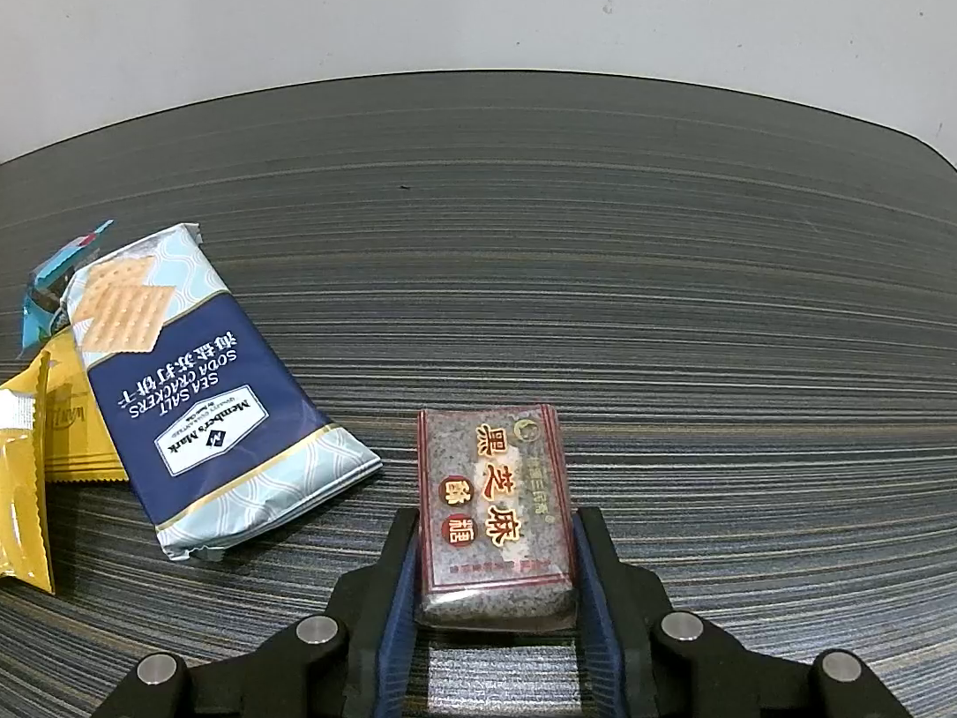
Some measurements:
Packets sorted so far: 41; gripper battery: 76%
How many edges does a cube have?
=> Twelve edges
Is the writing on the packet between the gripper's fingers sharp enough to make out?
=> Yes, the large characters on it are clear enough to read.
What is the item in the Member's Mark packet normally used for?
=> Eating as a snack
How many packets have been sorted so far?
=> So far, 41 packets have been sorted.
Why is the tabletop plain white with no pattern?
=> The tabletop isn't plain white; it is dark with thin streaky lines.
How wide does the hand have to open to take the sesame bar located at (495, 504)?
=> 3.0 cm
